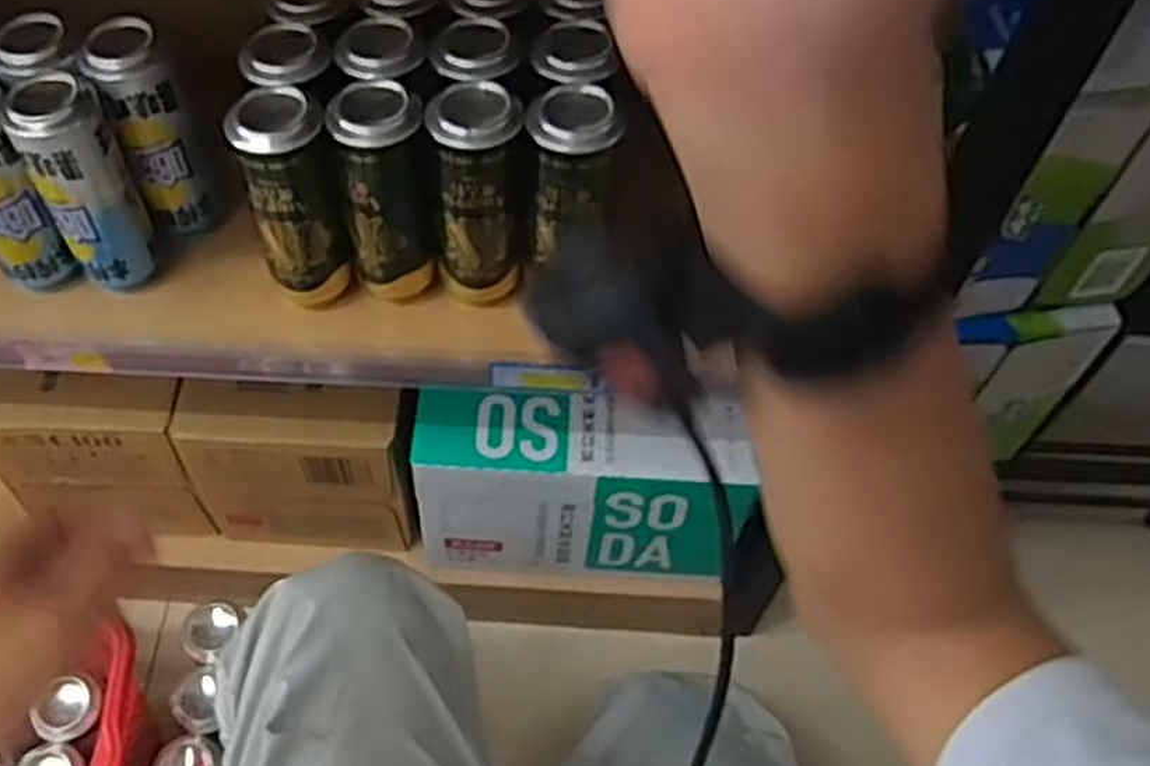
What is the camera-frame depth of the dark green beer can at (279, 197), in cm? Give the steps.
Edges: (264, 87), (311, 309)
True size across the line of sight ≈ 16.2 cm
Size in the image = sqrt((311 - 264)^2 + (309 - 87)^2) = 227 px
Focal length ≈ 960 px
Depth = focal length * true size / size in the image = 960 * 16.2 / 227 = 68.5 cm
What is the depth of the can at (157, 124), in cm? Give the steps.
Edges: (103, 20), (206, 230)
True size across the line of sight ≈ 17.7 cm
Size in the image = sqrt((206 - 103)^2 + (230 - 20)^2) = 234 px
Depth = focal length * true size / size in the image = 960 * 17.7 / 234 = 72.6 cm
